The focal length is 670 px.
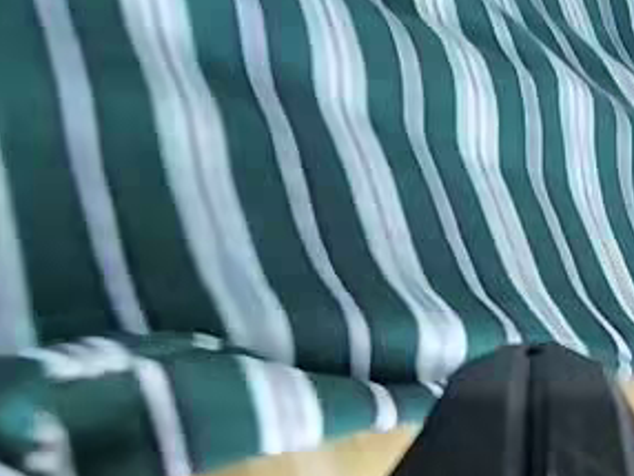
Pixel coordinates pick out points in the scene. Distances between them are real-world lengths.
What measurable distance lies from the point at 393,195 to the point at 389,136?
0.063 feet

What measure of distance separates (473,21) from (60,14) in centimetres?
13.1

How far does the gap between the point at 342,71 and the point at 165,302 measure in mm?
86

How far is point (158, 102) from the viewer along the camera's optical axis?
6.52 inches

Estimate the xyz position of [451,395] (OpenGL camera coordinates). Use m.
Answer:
(0.014, -0.017, -0.072)

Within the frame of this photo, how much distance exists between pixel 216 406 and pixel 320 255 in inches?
1.88

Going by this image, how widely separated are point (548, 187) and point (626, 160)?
4.8 cm

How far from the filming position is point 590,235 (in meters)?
0.218

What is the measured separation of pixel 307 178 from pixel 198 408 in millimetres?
68

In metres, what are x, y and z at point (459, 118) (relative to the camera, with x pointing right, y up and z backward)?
(0.044, 0.037, -0.209)

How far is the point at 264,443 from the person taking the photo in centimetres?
13.5

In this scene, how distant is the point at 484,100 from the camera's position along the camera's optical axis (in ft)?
0.707

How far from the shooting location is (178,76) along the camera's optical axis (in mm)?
172

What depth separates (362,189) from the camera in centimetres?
18.3

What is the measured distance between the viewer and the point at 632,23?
0.966 ft

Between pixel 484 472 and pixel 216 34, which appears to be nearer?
pixel 484 472

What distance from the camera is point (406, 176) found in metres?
0.192

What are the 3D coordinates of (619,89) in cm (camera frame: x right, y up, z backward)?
(12.2, 6.2, -26.2)

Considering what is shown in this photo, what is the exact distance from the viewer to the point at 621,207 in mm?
231
